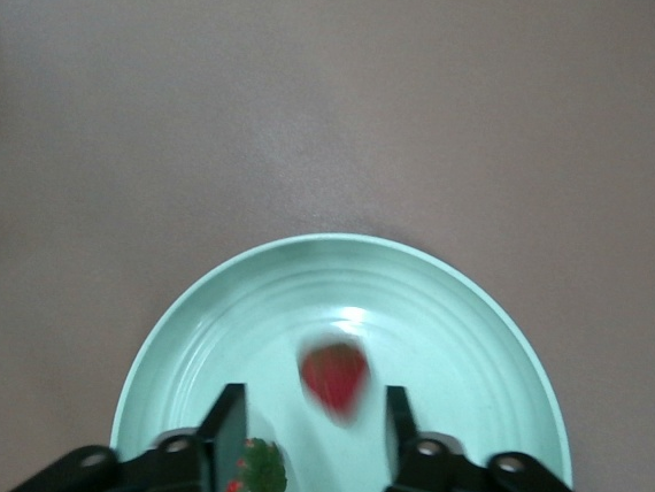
How far off is the spot at pixel [44, 354] from whoever took this picture?
A) 12.2 cm
B) 48.5 cm
C) 24.3 cm
C
is the spot at pixel [467, 471] behind the spot at pixel [308, 281] depth-wise
A) Yes
B) No
B
In this photo, does the spot at pixel [393, 68] lie less than 10 cm from the point the shot was taken from?
A) No
B) Yes
A
Which has the larger distance to the camera, the spot at pixel [583, 259] or the spot at pixel [377, 77]?
A) the spot at pixel [583, 259]
B) the spot at pixel [377, 77]
B
Quick check: how far is the spot at pixel [583, 259] from the spot at pixel [308, 281]?
A) 13.5 cm
B) 9.4 cm
A
What's the z-distance of the spot at pixel [294, 79] from the camera?
A) 54.1 cm
B) 11.8 cm
C) 25.2 cm
D) 116.0 cm
C
